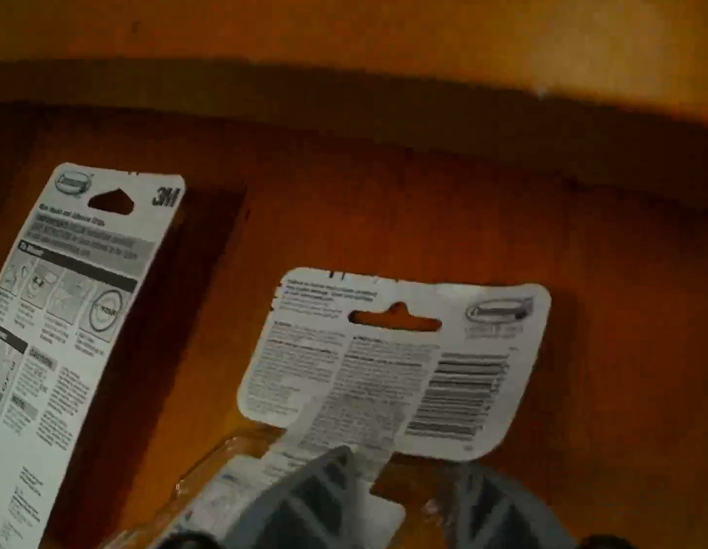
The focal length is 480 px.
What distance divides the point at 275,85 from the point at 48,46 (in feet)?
0.193

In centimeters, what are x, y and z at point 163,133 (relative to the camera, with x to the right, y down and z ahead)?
(-8.8, -6.6, 22.5)

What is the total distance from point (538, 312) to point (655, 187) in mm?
80

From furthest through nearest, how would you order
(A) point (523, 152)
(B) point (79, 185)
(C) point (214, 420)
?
1. (B) point (79, 185)
2. (C) point (214, 420)
3. (A) point (523, 152)

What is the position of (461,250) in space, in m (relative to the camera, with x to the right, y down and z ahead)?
(0.035, -0.009, 0.158)

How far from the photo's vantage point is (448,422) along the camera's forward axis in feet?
0.421

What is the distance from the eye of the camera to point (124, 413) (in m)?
0.183

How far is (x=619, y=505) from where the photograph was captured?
0.116 m

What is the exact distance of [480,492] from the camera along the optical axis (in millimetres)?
87

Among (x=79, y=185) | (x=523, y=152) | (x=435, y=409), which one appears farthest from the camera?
(x=79, y=185)

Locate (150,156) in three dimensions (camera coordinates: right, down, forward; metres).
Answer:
(-0.094, -0.055, 0.223)

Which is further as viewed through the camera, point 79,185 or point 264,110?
point 79,185

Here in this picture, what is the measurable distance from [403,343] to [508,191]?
6.3cm

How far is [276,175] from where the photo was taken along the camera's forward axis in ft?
0.638

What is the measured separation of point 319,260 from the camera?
0.175 m

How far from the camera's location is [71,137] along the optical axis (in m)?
0.250

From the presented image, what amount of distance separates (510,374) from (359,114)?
0.090 meters

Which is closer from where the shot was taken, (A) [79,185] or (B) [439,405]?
(B) [439,405]

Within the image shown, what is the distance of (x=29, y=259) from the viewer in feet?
0.678

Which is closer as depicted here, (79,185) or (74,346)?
(74,346)

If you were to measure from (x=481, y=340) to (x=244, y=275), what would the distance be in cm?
9.3

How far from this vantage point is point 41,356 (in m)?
0.178

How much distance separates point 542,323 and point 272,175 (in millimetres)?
119
